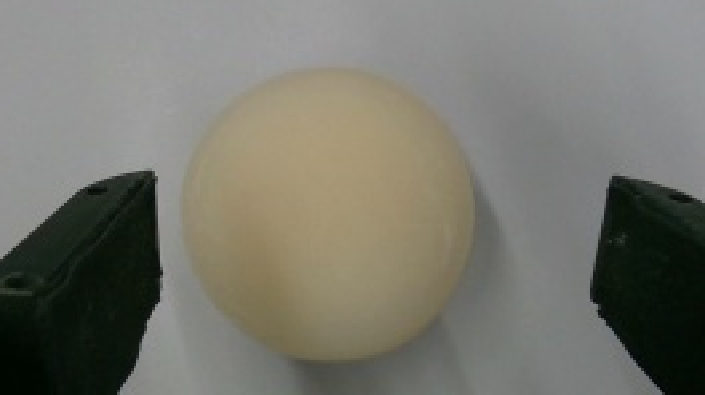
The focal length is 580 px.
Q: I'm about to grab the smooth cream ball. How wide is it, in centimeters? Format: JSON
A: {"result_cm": 6.5}
